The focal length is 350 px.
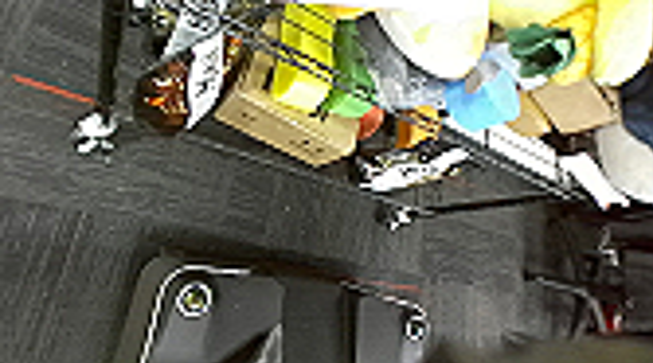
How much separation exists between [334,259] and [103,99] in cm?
75.3

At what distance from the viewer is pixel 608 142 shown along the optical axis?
589 millimetres

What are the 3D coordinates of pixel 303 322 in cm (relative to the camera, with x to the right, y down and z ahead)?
(-4.9, 29.6, 72.5)

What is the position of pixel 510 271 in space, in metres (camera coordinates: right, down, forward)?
(0.847, 0.415, 1.603)

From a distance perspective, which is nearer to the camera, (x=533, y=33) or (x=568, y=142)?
(x=533, y=33)

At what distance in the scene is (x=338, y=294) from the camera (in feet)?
2.623

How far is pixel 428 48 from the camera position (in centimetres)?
42.9

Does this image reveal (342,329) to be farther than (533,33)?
Yes

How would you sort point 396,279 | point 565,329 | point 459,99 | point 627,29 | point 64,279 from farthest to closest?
1. point 565,329
2. point 396,279
3. point 64,279
4. point 459,99
5. point 627,29

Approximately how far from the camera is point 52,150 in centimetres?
75.4

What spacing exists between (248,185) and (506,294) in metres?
1.273

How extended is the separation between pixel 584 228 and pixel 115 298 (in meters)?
2.249

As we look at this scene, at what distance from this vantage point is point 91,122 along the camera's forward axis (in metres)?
0.700

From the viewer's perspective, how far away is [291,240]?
1.029 metres

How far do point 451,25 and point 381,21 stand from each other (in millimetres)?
87

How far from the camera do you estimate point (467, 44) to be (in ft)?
1.401

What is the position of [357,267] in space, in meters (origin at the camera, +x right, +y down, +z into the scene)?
(0.103, 0.282, 1.141)

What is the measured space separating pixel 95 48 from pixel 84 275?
20.93 inches

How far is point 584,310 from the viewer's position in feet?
5.532

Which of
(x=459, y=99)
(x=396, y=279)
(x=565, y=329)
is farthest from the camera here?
(x=565, y=329)

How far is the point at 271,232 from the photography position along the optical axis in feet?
3.286

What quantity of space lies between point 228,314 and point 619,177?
0.703 m

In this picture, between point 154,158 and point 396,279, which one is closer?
point 154,158
